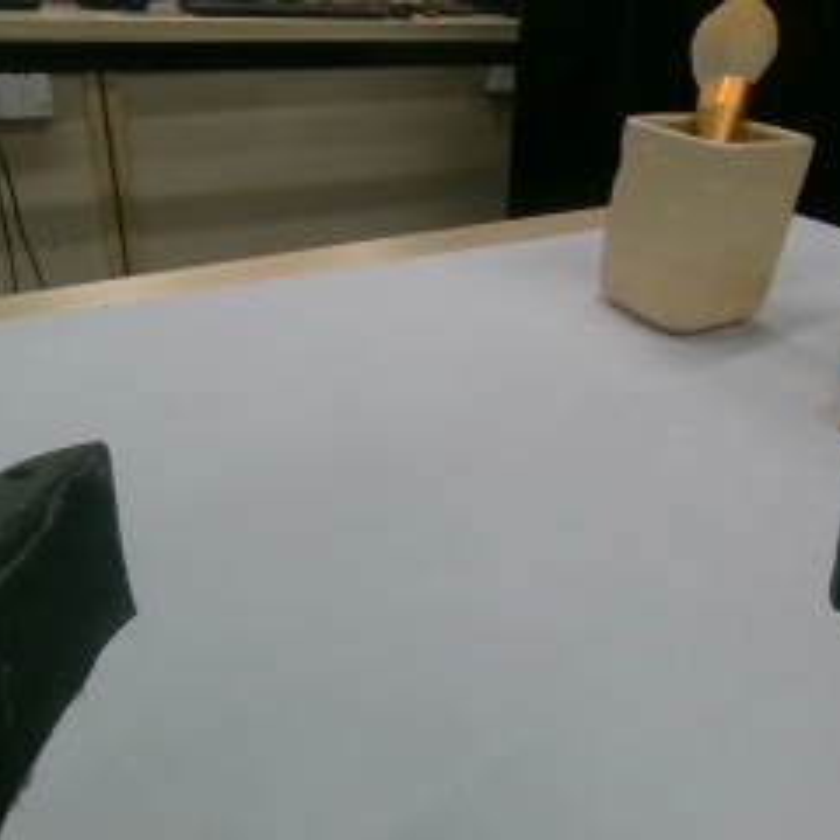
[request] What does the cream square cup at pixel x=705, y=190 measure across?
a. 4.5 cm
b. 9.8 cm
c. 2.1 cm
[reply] b. 9.8 cm
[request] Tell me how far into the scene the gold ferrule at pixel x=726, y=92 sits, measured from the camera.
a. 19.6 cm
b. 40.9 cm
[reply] b. 40.9 cm
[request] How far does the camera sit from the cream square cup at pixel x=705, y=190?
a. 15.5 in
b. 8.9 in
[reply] a. 15.5 in
